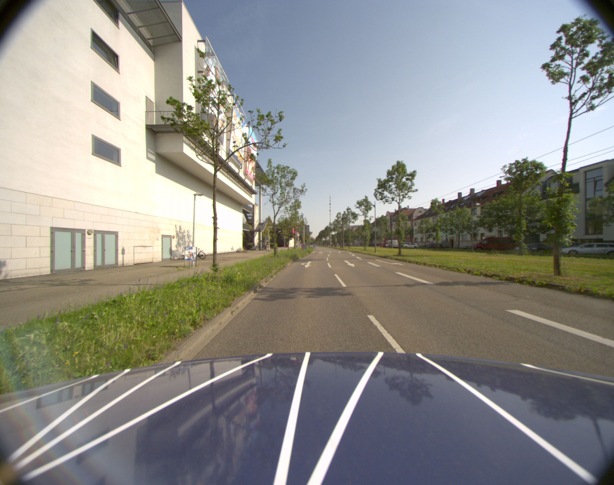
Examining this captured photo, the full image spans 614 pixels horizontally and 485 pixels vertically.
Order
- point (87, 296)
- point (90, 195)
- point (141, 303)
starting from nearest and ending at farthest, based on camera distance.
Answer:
point (141, 303) → point (87, 296) → point (90, 195)

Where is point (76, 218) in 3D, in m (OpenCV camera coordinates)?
(-11.84, -1.37, 11.02)

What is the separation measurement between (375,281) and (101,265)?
49.3 ft

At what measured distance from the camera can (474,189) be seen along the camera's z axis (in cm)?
5805

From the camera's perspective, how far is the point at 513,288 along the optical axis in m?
7.30

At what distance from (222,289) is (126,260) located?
1162cm

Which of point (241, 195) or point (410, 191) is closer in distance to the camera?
point (410, 191)

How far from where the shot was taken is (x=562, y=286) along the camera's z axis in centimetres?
672

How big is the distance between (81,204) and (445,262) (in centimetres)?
2126

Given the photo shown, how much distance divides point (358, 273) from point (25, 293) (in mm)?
12606

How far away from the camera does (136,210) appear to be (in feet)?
48.5

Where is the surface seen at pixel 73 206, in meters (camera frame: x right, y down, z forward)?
(-11.83, -1.94, 10.84)

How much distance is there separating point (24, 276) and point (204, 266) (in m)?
7.40

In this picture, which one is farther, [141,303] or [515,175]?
[515,175]

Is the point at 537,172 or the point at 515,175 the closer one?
the point at 537,172

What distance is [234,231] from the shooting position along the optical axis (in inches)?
1328

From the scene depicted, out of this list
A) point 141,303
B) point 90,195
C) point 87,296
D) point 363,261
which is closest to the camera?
point 141,303

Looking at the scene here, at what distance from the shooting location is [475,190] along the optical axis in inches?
2281

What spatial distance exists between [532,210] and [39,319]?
160 feet

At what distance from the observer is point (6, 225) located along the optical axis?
848 cm

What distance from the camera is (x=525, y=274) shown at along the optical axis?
9.15 metres

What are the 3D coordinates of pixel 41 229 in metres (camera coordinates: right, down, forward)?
(-11.83, -0.69, 9.55)

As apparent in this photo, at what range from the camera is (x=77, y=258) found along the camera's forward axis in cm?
1112
